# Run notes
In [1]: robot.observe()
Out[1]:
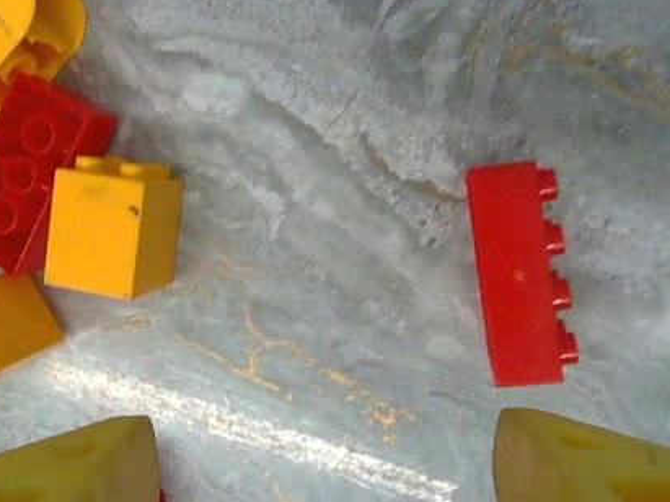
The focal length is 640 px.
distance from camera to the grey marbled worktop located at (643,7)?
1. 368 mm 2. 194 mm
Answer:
2.
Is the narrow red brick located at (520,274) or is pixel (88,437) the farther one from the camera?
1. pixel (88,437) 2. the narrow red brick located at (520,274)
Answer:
2.
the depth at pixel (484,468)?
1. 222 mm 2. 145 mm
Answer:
1.
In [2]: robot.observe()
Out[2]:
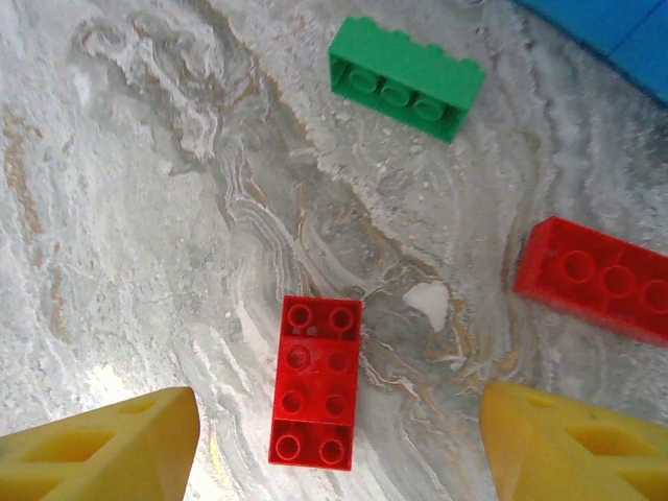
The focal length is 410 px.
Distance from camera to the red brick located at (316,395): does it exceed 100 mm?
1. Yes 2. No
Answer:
1.
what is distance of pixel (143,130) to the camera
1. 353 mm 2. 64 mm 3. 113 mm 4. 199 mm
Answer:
4.
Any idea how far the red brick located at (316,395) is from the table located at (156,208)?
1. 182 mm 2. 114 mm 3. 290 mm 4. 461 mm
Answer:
2.
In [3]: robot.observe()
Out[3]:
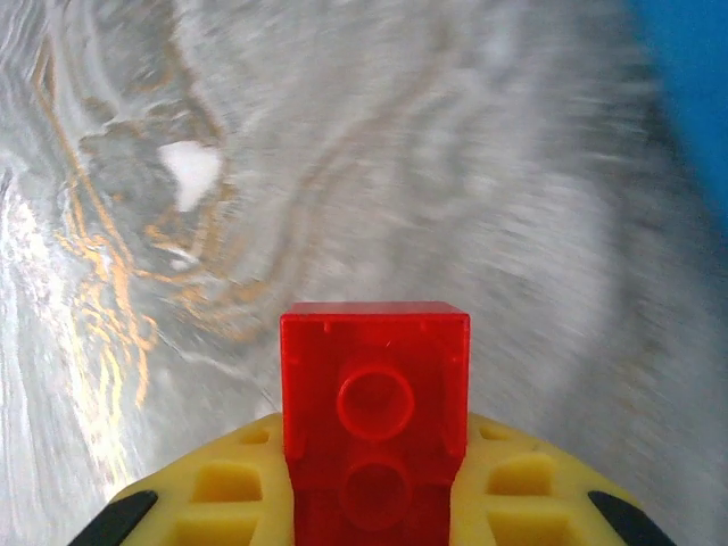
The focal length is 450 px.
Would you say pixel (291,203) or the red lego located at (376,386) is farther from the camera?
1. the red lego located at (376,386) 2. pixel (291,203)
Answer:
2.
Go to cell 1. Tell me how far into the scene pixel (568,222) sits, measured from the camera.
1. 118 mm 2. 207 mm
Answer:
2.
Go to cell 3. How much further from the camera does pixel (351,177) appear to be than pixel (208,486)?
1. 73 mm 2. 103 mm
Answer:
1.
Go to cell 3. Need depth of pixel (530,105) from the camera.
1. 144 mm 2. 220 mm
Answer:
1.
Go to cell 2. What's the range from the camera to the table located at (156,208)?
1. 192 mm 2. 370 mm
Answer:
1.
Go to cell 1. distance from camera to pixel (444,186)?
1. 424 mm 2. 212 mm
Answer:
2.
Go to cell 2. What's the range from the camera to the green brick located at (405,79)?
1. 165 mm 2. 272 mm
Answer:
1.
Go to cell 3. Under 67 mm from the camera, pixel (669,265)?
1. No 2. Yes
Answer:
1.
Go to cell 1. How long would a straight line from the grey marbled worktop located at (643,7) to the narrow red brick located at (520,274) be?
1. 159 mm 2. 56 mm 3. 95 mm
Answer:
3.
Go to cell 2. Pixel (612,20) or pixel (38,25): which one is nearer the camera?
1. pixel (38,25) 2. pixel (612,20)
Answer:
2.
